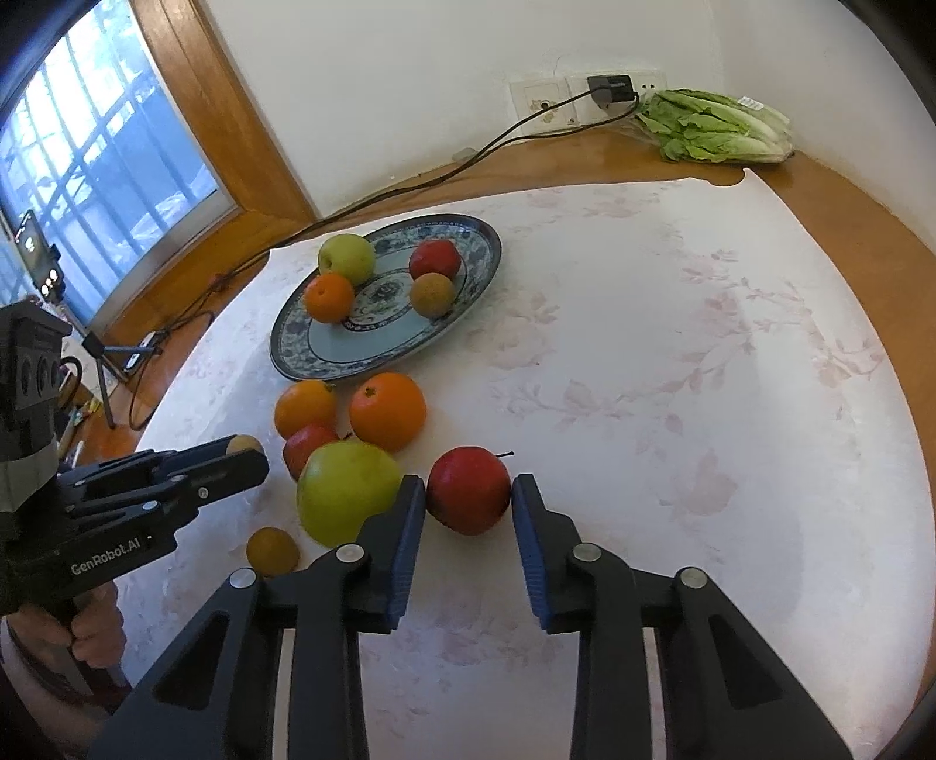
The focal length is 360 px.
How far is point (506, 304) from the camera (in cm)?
20.5
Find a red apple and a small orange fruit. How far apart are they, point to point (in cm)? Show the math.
Red apple: at (468, 494), depth ≈ 11.3 cm
Small orange fruit: at (272, 548), depth ≈ 13.2 cm
Gap in the image plane ≈ 9.3 cm
Depth gap = 13.2 - 11.3 = 1.9 cm
Distance = sqrt(gap in the image plane^2 + depth gap^2) = sqrt(9.3^2 + 1.9^2) = 9.5 cm
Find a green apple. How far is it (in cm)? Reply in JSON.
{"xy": [344, 487], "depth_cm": 11.8}
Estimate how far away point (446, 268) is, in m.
0.210
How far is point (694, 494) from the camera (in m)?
0.112
